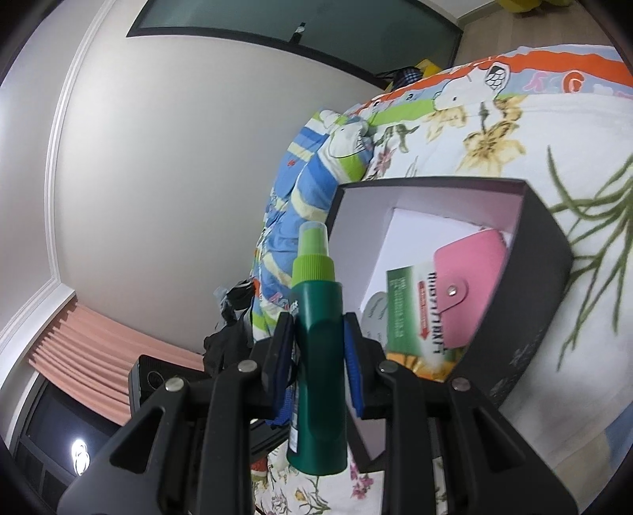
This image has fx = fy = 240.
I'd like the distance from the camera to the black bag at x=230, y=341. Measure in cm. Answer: roughly 89.7 cm
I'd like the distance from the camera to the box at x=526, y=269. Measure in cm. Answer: roughly 8.6 cm
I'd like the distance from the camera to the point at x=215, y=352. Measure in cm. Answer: roughly 94.7 cm
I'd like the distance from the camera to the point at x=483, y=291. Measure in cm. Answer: roughly 17.0 cm
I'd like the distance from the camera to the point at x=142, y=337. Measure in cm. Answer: roughly 152.1 cm
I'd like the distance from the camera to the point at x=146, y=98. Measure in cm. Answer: roughly 92.3 cm
